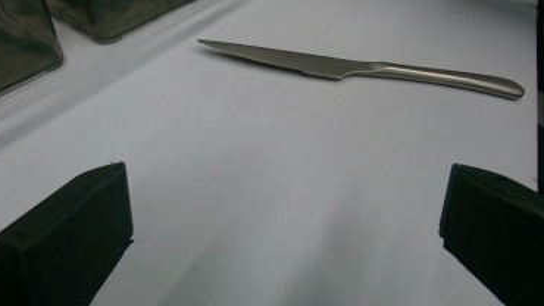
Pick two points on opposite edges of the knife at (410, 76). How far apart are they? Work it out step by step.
True size ~ 21.9 cm
Edges: (218, 53), (524, 91)
Apparent size = sqrt((524 - 218)**2 + (91 - 53)**2) = 308 px
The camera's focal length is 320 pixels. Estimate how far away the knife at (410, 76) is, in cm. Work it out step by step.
Depth = focal length * true size / apparent size = 320 * 21.9 / 308 = 22.8 cm
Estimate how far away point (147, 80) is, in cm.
19.0
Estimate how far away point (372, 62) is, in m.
0.225
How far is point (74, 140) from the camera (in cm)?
15.6
